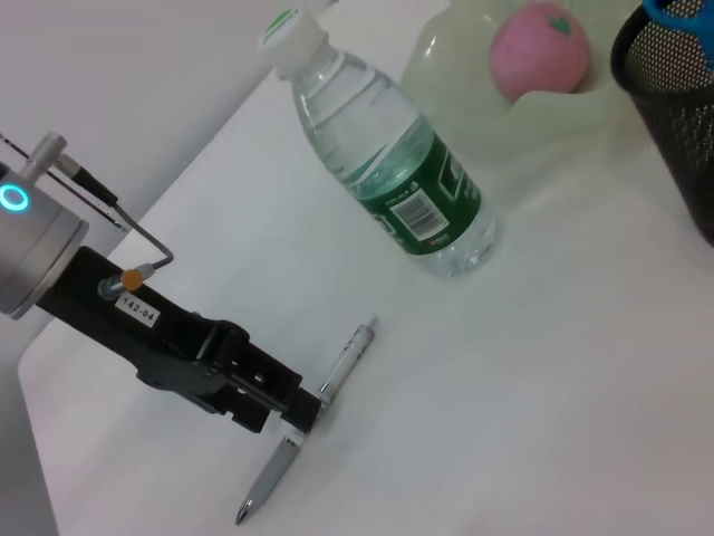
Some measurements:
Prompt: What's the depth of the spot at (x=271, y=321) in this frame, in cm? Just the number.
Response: 51.7

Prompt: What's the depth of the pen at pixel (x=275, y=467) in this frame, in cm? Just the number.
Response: 39.8

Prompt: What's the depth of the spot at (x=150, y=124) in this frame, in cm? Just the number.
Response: 84.5

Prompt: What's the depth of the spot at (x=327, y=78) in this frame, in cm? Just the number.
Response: 33.9

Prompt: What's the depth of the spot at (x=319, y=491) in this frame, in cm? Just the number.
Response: 37.7

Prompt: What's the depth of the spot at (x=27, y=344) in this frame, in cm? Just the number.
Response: 82.1

